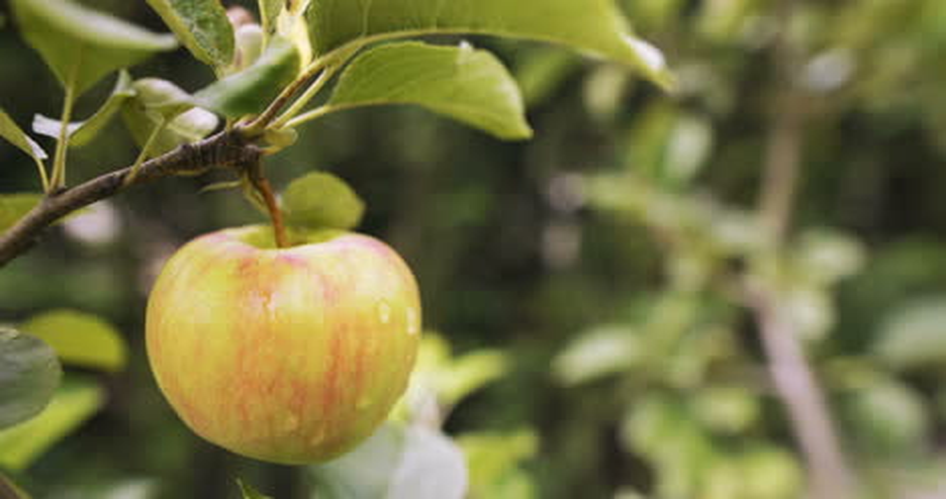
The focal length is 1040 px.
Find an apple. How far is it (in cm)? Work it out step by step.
Location: (284, 340)
Edge pixels: (146, 340), (419, 338)
Span in pixels = sqrt((419 - 146)**2 + (340 - 338)**2) = 273 px
Real span ~ 7.1 cm
Depth = focal length * real span / span in pixels = 1040 * 7.1 / 273 = 27.0 cm
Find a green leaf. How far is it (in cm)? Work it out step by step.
Location: (437, 85)
Edge pixels: (346, 69), (522, 104)
Span in pixels = sqrt((522 - 346)**2 + (104 - 69)**2) = 179 px
Real span ~ 4.9 cm
Depth = focal length * real span / span in pixels = 1040 * 4.9 / 179 = 28.5 cm
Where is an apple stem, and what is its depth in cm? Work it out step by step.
Location: (269, 203)
Edge pixels: (253, 164), (286, 247)
Span in pixels = sqrt((286 - 253)**2 + (247 - 164)**2) = 89 px
Real span ~ 2.3 cm
Depth = focal length * real span / span in pixels = 1040 * 2.3 / 89 = 26.9 cm
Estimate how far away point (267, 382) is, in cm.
26.4
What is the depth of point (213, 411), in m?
0.269
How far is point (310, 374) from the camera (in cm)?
26.6
